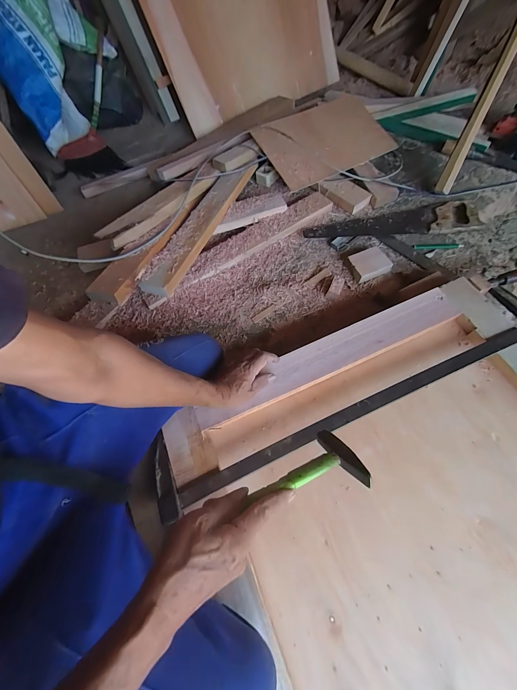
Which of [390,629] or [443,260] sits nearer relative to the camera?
[390,629]

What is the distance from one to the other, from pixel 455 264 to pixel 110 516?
0.95 meters

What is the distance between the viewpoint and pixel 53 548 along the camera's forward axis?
0.31 metres

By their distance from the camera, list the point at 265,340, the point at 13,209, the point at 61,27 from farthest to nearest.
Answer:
1. the point at 61,27
2. the point at 13,209
3. the point at 265,340

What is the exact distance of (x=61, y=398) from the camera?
0.30 m

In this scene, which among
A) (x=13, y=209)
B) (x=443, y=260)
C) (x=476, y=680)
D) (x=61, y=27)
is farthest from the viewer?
(x=61, y=27)

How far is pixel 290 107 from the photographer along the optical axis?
43.44 inches

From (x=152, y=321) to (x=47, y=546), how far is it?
51.3cm

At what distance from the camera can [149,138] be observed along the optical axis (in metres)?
1.19

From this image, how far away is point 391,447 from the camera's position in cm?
50.8

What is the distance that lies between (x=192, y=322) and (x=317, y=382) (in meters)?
0.37

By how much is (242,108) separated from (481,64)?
1023mm

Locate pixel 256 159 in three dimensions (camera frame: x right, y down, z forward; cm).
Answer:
(-0.5, -61.0, 88.9)

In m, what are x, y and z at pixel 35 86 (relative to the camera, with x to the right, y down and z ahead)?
(-0.824, -0.952, 0.995)

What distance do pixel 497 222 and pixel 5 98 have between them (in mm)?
1737

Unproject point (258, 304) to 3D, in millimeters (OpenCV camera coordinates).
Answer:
(1, -109, 730)

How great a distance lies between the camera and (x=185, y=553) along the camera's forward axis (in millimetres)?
241

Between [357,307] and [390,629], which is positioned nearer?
[390,629]

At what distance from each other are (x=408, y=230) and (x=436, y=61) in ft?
2.57

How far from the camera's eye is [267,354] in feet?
1.72

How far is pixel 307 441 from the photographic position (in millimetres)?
473

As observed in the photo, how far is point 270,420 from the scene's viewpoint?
54.0cm

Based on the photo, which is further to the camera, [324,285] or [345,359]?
[324,285]
